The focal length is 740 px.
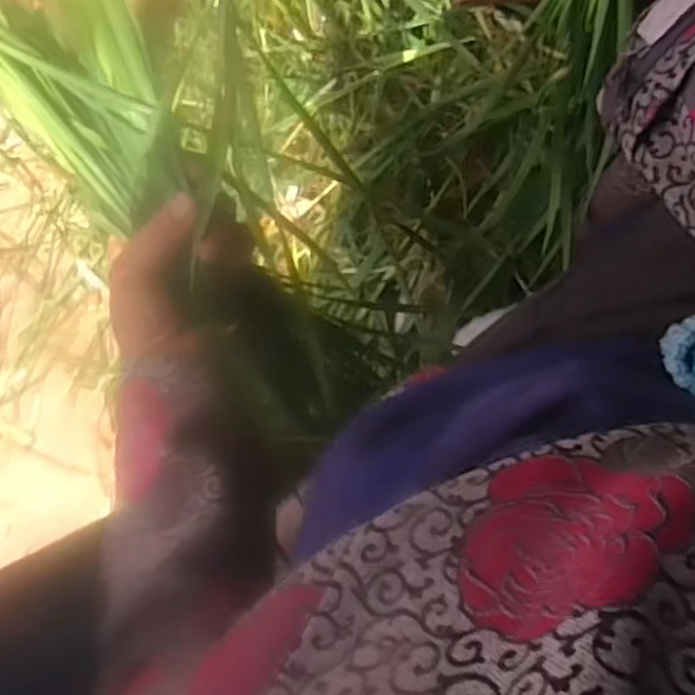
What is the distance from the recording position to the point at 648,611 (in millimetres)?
210

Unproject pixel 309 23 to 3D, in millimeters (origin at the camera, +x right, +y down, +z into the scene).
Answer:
(-46, -393, 852)

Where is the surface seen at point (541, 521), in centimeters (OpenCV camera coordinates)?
(6.4, 5.5, 24.9)

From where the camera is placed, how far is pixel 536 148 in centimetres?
68.2

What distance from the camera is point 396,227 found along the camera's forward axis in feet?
2.342

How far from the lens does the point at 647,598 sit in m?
0.212

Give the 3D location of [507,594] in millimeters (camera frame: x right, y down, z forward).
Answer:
(49, 72, 234)

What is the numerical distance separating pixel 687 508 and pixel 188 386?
0.940 feet

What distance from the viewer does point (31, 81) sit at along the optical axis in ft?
1.349

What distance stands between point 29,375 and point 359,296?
22.52 inches

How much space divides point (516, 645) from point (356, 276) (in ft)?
1.786

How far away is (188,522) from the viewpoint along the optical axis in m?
0.438

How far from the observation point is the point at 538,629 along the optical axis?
0.220 meters

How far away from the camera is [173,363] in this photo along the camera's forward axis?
0.439m

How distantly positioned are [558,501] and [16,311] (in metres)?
0.980

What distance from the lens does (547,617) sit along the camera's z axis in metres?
0.221

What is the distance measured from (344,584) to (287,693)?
0.035 metres
